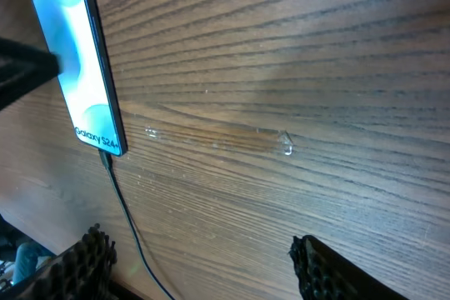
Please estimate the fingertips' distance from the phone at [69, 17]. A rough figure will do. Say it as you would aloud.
twenty-one centimetres
